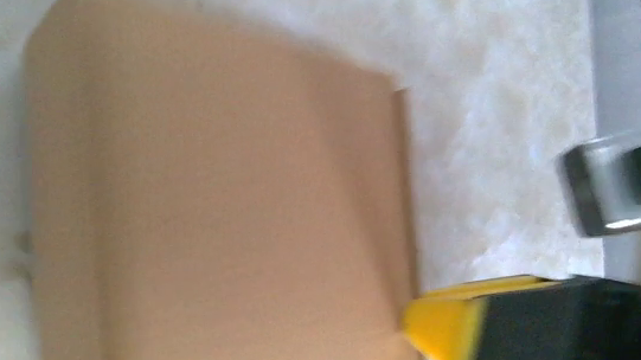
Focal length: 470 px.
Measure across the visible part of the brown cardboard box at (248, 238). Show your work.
Actual size ≈ 15.2 cm
Edges: (35, 246), (409, 232)
Size in pixels = √((409 - 35)² + (246 - 232)²) = 374 px
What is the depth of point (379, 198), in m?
0.202
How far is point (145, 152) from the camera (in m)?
0.129
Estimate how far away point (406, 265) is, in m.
0.213
